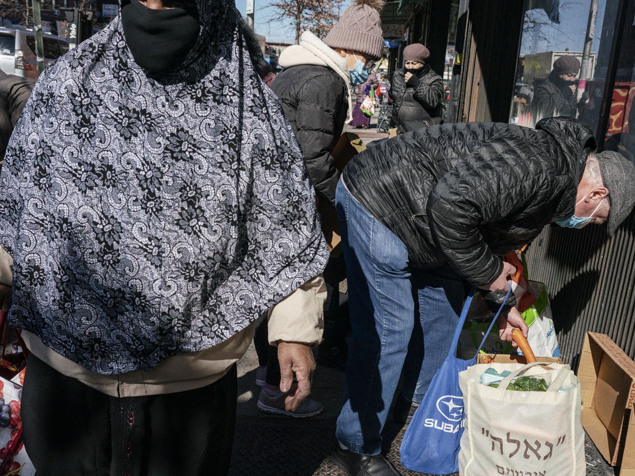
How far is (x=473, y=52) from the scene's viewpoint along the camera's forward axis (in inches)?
246

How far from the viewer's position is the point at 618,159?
238cm

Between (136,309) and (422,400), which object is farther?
(422,400)

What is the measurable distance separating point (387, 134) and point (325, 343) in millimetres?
12766

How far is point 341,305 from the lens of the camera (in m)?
3.98

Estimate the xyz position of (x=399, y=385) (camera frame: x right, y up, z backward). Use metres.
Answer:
(0.48, -0.85, -3.69)

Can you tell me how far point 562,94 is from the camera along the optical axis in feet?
15.0

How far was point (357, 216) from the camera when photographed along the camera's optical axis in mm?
2572

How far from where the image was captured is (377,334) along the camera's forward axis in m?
2.64

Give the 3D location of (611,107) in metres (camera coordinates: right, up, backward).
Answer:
(1.67, 0.74, -3.65)

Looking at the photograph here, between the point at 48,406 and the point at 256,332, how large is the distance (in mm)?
1894

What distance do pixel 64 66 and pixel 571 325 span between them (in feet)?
10.5

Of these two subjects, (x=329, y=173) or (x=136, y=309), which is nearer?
(x=136, y=309)

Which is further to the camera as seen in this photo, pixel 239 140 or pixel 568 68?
pixel 568 68

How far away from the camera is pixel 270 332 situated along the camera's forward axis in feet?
5.51

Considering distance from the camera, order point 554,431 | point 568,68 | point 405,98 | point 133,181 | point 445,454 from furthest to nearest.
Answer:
point 405,98
point 568,68
point 445,454
point 554,431
point 133,181

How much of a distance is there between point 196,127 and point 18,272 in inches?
21.7

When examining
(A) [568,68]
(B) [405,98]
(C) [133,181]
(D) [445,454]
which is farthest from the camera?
(B) [405,98]

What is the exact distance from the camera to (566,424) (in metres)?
2.36

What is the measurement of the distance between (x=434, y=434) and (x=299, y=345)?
4.25ft

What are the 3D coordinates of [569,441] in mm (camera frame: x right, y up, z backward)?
(941, -760, -2391)

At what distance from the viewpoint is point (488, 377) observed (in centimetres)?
244

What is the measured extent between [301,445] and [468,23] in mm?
4652
